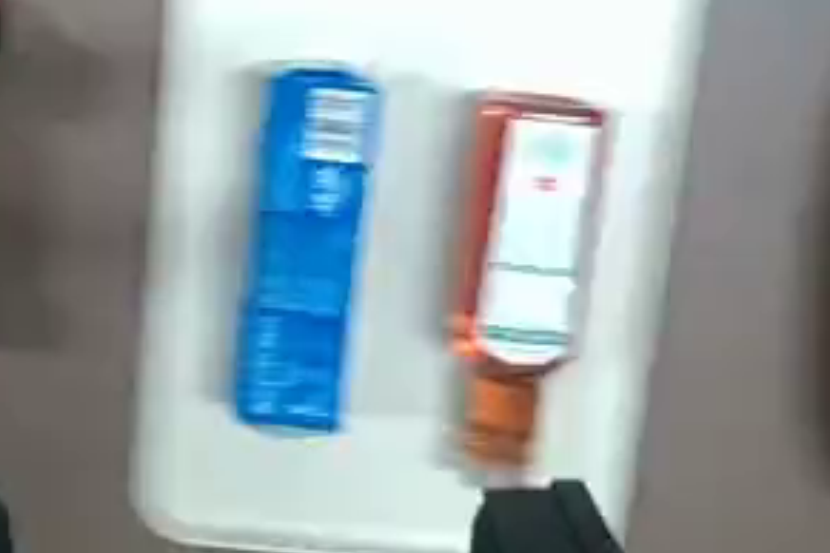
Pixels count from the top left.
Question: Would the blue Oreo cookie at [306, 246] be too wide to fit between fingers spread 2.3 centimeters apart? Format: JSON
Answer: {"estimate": true}

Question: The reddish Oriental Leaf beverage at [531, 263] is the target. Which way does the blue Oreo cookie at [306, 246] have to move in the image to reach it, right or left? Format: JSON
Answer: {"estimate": "right"}

